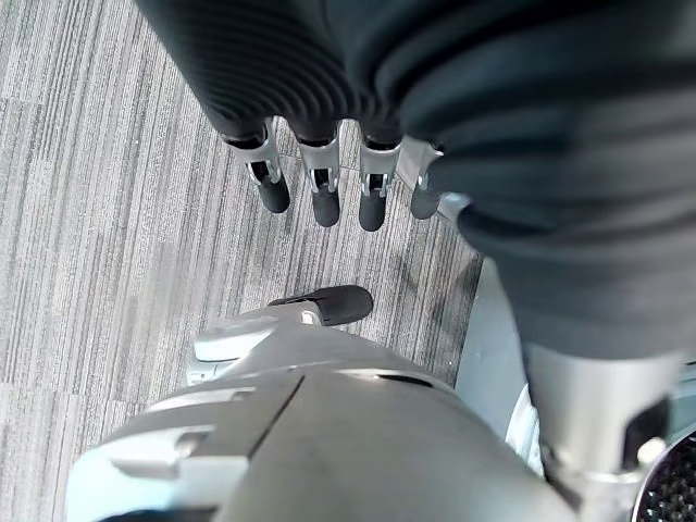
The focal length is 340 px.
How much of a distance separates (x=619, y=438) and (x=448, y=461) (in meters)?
0.035

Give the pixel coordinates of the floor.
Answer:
(98, 218)

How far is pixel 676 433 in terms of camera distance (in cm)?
30.2

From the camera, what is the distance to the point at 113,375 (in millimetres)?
546

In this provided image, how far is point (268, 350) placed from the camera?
0.192 metres

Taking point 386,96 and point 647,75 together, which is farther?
point 386,96

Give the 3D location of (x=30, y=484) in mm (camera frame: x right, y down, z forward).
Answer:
(-528, 334, 546)

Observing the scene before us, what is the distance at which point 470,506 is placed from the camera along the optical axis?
0.071m

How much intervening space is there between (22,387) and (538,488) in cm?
74.0

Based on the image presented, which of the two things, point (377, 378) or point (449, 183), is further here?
point (377, 378)

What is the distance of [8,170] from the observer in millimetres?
526

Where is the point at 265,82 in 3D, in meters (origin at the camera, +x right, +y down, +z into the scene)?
(-0.021, -0.046, 0.080)

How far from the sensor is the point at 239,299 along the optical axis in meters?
0.562

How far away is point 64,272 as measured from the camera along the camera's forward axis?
1.755 ft

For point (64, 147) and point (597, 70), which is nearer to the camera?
point (597, 70)

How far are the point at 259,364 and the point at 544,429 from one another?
12.4 centimetres

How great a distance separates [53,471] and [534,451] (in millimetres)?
719

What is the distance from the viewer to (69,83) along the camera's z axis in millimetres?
533
